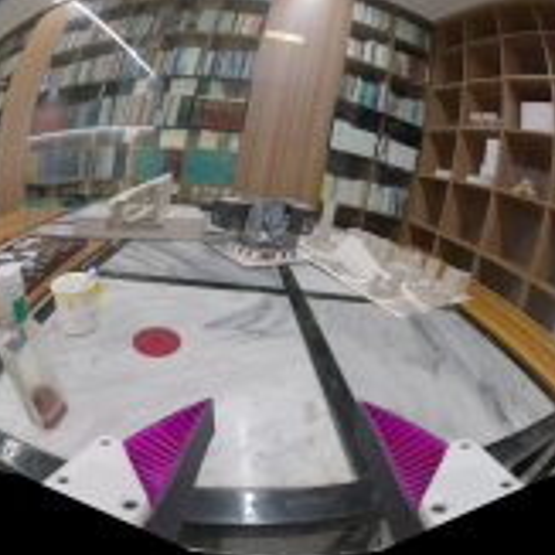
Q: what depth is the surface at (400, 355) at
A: Looks like 58 centimetres.
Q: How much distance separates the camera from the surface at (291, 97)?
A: Its depth is about 219 centimetres.
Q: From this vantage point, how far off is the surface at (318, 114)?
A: It's roughly 226 centimetres from the lens.
